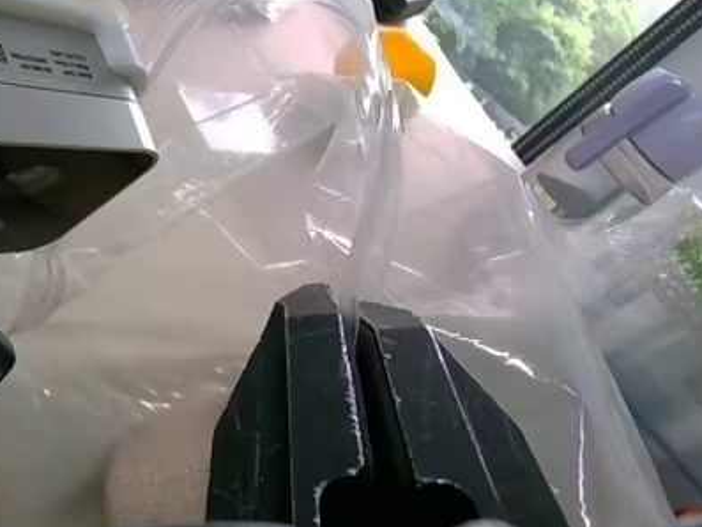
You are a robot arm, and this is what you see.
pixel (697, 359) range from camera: 320 mm
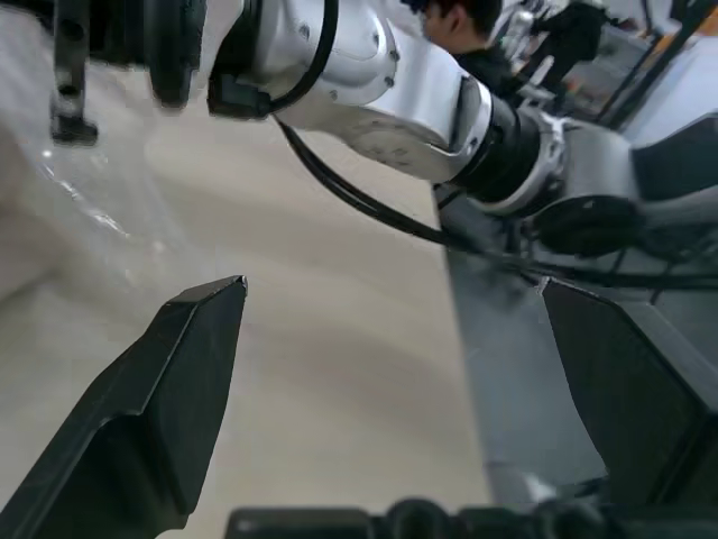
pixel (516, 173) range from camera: 257 mm
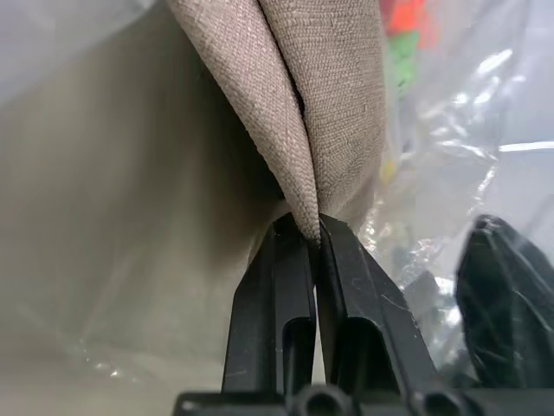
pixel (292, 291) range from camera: 66 mm
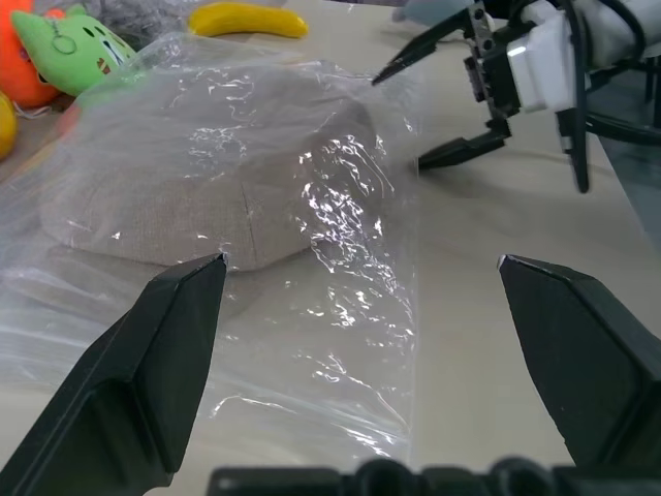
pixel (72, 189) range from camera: 208 mm
